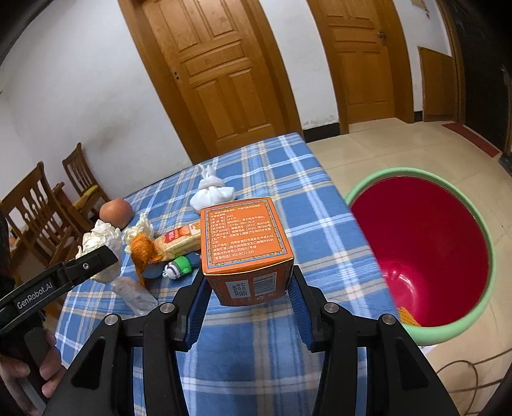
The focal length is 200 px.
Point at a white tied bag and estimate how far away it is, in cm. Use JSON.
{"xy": [212, 192], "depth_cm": 27.1}
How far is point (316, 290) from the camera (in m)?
0.089
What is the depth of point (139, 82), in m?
1.072
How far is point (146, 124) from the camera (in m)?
1.326
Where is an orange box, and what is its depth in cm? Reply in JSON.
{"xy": [246, 250], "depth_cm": 9.3}
